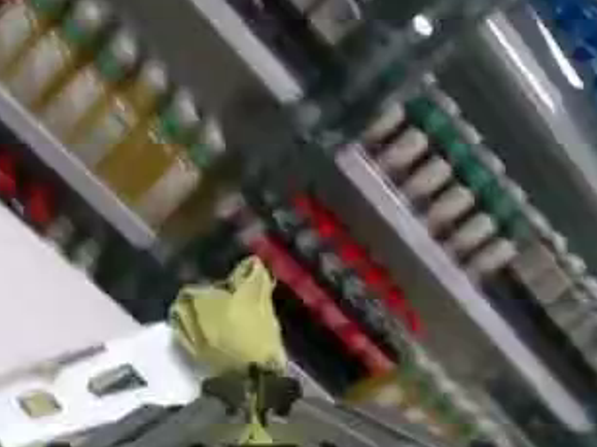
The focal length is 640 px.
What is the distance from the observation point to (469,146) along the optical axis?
125.0cm

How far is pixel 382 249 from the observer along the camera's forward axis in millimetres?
1565

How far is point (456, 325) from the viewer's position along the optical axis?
170.7cm

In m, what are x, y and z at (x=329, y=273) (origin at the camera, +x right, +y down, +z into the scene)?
(0.053, 0.094, 1.231)

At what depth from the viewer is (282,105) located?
1.14 m

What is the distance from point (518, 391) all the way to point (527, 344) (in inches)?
14.77

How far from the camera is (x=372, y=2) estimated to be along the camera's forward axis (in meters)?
1.13

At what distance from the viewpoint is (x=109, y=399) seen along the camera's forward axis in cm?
47.6

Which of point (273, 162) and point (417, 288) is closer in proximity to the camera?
point (273, 162)

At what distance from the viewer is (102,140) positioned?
3.417ft

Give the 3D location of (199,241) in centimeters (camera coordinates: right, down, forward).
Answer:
(-16.3, 3.0, 102.8)

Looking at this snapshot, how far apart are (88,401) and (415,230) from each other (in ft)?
2.82

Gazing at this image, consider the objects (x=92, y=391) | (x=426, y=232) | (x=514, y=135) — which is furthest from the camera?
(x=514, y=135)

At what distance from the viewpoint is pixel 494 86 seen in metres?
1.35

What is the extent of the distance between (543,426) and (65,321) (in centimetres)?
137.0

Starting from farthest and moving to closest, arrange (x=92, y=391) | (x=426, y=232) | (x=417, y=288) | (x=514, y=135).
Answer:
(x=417, y=288)
(x=514, y=135)
(x=426, y=232)
(x=92, y=391)

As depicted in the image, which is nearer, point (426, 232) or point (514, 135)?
point (426, 232)

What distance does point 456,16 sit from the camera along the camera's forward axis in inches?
39.99

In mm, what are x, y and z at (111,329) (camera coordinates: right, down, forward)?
(-168, 95, 558)

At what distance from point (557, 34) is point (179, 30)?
0.72 m

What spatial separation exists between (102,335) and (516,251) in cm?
99.2

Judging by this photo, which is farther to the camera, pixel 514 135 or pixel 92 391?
pixel 514 135

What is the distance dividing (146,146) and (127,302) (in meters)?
0.27
